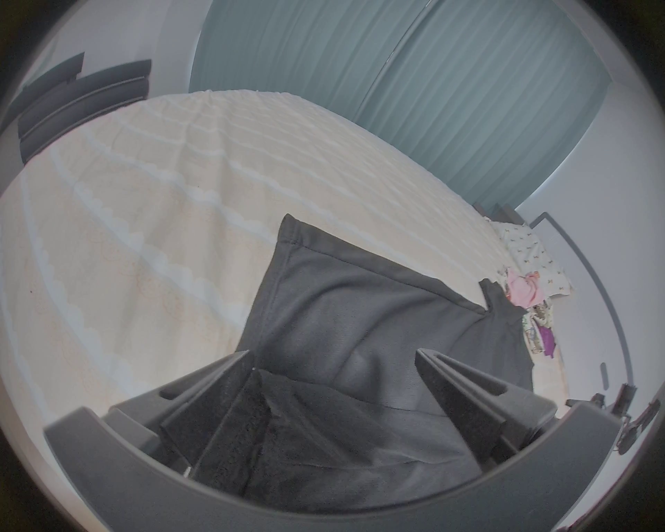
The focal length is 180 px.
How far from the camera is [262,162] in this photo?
225 millimetres

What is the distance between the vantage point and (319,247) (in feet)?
0.540

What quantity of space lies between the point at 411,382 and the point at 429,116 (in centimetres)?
158.8

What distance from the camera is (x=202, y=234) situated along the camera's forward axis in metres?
0.129

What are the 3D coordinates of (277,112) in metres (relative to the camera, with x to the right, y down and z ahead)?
(-0.167, -0.474, 0.435)

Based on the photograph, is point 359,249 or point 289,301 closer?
point 289,301

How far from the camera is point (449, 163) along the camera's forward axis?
1177 mm

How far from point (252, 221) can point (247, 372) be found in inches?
5.06

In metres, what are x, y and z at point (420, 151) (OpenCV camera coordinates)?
(0.699, -0.898, 1.175)

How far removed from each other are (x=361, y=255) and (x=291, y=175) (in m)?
0.154

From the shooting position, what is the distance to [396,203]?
0.341 metres

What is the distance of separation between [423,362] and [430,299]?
0.447 feet

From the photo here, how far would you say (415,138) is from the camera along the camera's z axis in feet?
3.647

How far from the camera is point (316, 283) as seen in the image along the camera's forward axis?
14.2 cm

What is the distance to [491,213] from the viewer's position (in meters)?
1.343

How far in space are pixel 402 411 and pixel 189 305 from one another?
0.562ft

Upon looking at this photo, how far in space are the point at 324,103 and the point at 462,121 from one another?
1.044 metres

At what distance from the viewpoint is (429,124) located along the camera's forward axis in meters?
1.010

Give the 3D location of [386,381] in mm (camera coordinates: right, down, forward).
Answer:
(41, 88, 119)

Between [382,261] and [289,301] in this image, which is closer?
[289,301]

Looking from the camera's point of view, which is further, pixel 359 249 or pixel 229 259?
pixel 359 249

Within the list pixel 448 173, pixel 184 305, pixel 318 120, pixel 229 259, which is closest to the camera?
pixel 184 305

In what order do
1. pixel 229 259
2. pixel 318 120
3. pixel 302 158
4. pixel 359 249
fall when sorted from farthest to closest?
pixel 318 120, pixel 302 158, pixel 359 249, pixel 229 259
